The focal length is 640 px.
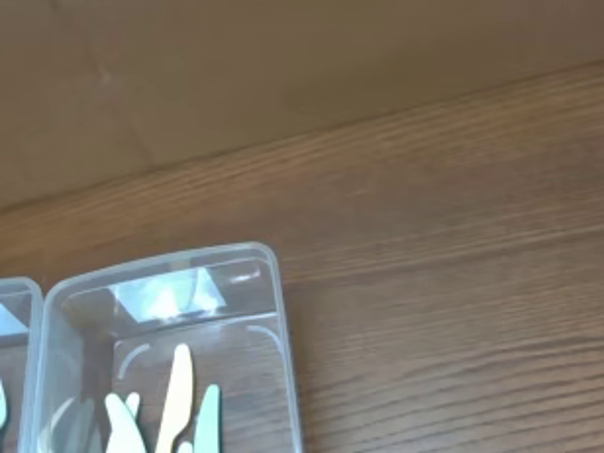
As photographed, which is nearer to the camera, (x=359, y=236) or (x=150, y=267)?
(x=150, y=267)

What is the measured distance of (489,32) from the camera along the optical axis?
0.571 meters

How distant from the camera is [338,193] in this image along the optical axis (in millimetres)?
599

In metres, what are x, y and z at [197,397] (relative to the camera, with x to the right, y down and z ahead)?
(-0.087, 0.141, 0.511)

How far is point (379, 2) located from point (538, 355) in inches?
11.87

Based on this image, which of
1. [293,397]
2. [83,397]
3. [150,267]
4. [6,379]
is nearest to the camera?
[293,397]

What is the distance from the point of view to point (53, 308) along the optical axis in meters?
0.476

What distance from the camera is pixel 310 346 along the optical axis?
0.522 meters

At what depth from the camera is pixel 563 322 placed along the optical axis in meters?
0.495

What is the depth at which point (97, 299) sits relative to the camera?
1.631 feet

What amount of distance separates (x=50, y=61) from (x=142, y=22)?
0.089 metres

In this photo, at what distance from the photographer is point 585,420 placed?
0.455m

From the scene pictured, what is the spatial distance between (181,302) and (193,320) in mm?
28

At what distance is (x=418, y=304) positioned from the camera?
0.524 metres

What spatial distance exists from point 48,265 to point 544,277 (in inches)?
18.02

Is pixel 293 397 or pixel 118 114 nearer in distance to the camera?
pixel 293 397

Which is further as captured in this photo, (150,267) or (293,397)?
(150,267)

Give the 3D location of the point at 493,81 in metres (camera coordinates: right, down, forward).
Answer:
(0.177, -0.134, 0.622)

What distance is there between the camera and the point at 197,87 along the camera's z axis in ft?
1.878

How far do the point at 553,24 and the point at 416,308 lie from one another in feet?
0.897

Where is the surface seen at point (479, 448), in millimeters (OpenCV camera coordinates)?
(126, 159, 457)

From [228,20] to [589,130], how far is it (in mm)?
326

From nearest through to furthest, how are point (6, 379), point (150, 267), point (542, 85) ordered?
point (150, 267) < point (6, 379) < point (542, 85)
